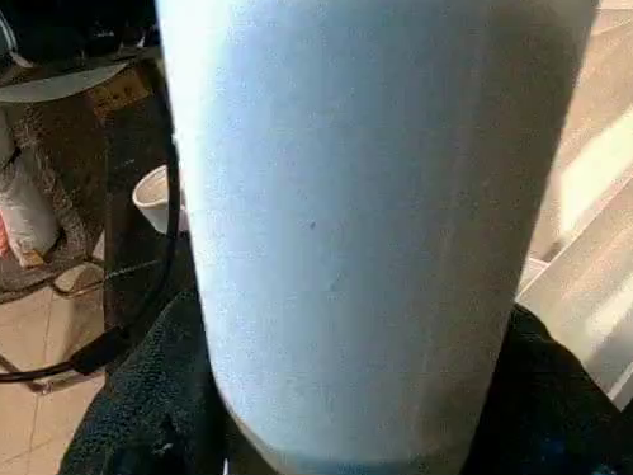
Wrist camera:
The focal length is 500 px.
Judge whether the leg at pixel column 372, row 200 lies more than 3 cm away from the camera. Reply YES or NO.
YES.
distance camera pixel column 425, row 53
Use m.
0.042 m.
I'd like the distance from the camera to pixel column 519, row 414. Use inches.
2.7 in.
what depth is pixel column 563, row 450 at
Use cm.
6.1 cm.
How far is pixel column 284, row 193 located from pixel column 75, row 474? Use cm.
4.0 cm.
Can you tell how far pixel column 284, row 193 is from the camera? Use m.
0.049 m.
